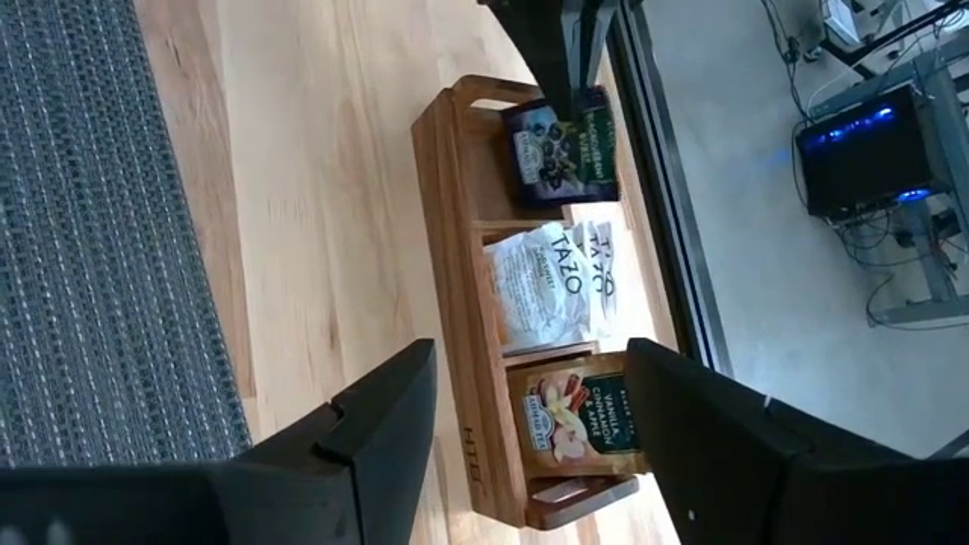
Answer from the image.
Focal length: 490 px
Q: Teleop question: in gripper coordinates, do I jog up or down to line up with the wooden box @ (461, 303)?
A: down
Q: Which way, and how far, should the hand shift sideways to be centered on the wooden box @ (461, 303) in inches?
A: 1.2 inches left
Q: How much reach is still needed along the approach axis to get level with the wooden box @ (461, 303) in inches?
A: 6.4 inches
